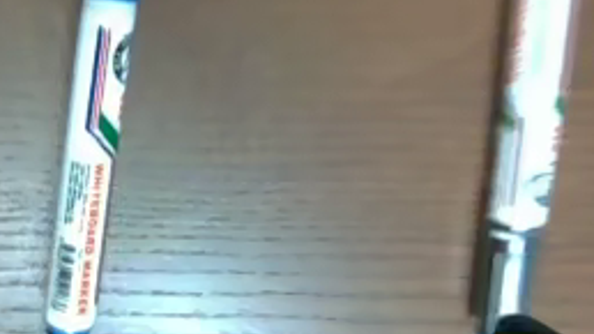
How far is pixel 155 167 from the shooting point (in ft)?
0.727

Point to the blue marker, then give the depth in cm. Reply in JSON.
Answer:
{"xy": [93, 107], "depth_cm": 19.4}

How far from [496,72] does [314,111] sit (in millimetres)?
56

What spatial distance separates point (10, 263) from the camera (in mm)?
218

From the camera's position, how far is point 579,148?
25.5 cm

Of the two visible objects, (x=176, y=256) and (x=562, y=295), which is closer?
(x=176, y=256)

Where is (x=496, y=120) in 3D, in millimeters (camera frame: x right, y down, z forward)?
(58, -15, 245)

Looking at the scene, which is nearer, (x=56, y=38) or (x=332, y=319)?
(x=56, y=38)

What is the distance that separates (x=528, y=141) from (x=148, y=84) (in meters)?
0.110

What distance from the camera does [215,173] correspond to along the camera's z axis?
22.7cm

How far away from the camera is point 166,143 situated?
0.221 m

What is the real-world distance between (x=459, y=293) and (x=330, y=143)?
6.6 centimetres

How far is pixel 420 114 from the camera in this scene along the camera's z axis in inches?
9.38

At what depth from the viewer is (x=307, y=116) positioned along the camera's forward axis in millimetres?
229

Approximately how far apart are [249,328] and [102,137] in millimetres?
83

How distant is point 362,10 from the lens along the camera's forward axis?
22.5cm

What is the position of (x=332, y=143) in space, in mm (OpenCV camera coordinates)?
(9, -7, 234)

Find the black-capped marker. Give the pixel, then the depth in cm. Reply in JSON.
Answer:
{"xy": [535, 107], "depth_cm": 23.1}
